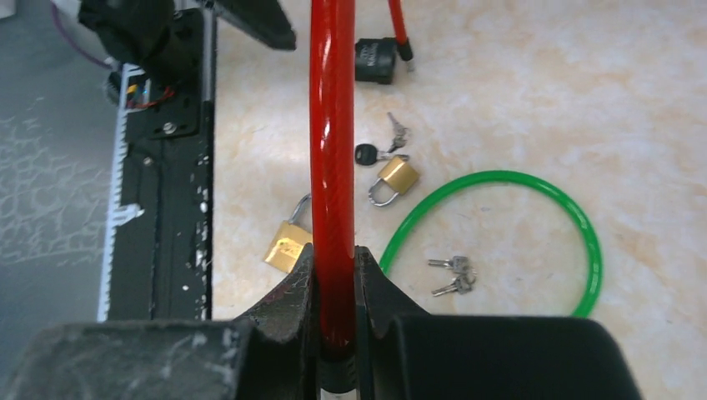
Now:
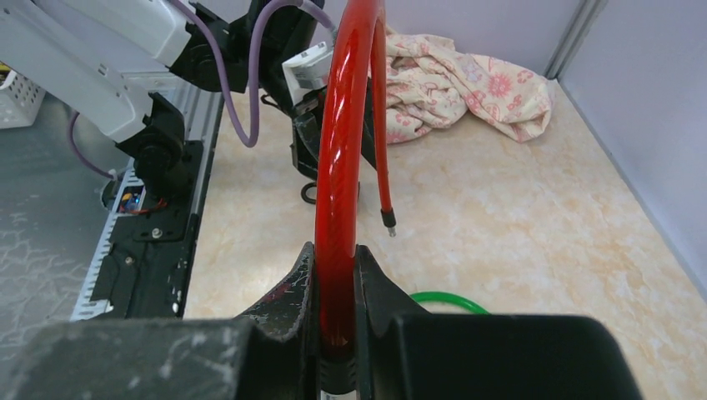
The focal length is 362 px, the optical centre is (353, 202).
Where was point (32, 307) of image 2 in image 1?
[70, 215]
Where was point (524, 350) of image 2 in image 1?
on the gripper
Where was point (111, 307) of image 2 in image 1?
[141, 211]
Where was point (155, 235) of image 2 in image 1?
[168, 130]
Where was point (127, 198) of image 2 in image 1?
[133, 91]
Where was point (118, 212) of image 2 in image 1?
[127, 108]
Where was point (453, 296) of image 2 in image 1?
[518, 174]
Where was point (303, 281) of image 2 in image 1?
on the gripper
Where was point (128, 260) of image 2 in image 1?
[147, 160]
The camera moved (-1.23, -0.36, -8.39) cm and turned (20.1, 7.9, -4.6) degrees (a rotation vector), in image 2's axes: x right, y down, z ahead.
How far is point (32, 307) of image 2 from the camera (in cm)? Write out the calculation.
Match in image 1: (70, 215)
Lens distortion: small
Without the rotation = (70, 215) rotated by (-20.1, -7.9, 4.6) degrees = (-53, 330)
Disparity in x = -53 − 32 = -85 px
Pixels from centre = -53 − 353 = -406 px
Depth = (focal length × move right − pixels from centre × move ahead) / disparity = (362 × (-1.23) − (-406) × (-8.39)) / (-85) = (-445.26 − 3406.34) / (-85) = -3851.6 / (-85) = 45.3 cm
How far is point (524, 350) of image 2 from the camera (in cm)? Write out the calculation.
Match in image 1: it moves with the camera, so can't triangulate
Depth by eye ≈ 3.2 cm
